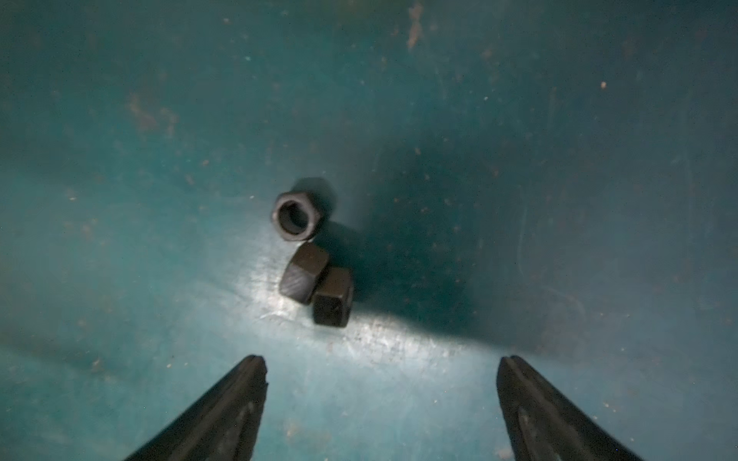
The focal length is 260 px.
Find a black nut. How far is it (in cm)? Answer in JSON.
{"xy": [296, 215], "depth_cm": 10.7}
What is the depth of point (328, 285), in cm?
9.5
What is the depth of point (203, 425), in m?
0.067
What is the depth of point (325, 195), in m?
0.107
